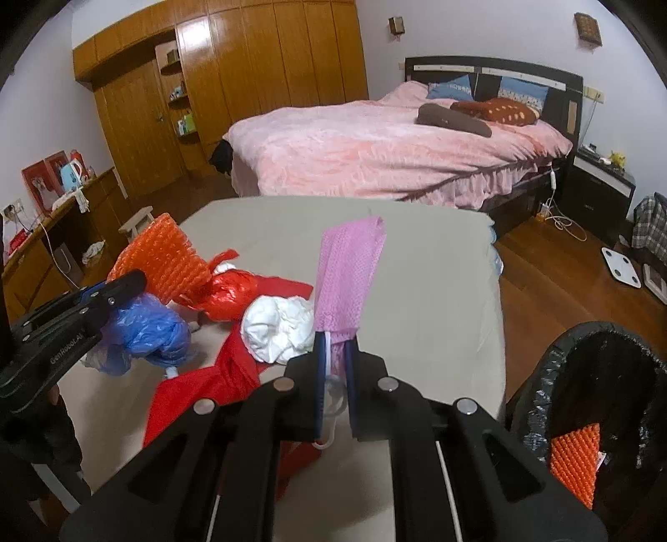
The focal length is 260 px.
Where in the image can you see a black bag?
(584, 396)

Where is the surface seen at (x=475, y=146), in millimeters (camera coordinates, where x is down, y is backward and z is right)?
(-452, -724, 499)

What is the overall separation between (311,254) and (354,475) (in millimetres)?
254

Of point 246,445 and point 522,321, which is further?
point 522,321

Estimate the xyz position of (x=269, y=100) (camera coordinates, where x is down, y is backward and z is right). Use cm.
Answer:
(-204.1, -244.8, -76.1)

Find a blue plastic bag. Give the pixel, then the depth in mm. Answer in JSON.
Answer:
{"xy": [146, 329], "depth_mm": 139}

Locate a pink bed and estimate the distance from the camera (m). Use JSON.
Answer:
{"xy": [375, 146], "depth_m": 0.647}

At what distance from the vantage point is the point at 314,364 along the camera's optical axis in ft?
0.30

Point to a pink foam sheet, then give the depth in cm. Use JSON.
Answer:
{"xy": [346, 275], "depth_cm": 12.4}

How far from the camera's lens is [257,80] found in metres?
2.22

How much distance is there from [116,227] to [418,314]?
2148 mm

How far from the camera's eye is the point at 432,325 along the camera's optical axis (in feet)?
0.73

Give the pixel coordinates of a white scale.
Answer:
[623,267]

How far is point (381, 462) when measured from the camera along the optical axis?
5.49 inches

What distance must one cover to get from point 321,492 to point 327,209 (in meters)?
0.38

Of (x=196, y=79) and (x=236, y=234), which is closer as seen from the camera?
(x=236, y=234)

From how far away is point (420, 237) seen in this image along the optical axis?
12.78 inches

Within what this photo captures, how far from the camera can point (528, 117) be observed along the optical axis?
101.8 cm

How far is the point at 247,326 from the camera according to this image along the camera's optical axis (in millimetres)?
176

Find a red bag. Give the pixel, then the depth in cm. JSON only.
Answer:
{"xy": [229, 292], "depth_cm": 21.3}

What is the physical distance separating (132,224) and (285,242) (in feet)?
5.50

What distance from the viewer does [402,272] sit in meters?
0.28

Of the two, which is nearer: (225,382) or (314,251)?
(225,382)
